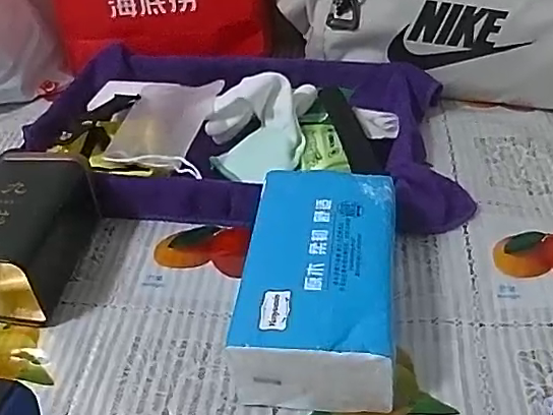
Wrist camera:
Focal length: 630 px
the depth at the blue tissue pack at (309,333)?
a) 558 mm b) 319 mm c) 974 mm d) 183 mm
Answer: b) 319 mm
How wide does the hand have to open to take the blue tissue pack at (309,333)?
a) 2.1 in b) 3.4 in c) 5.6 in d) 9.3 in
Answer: b) 3.4 in
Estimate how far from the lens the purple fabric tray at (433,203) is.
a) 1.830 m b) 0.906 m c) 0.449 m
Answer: c) 0.449 m
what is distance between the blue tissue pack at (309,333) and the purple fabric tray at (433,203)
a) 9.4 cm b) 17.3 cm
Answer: b) 17.3 cm
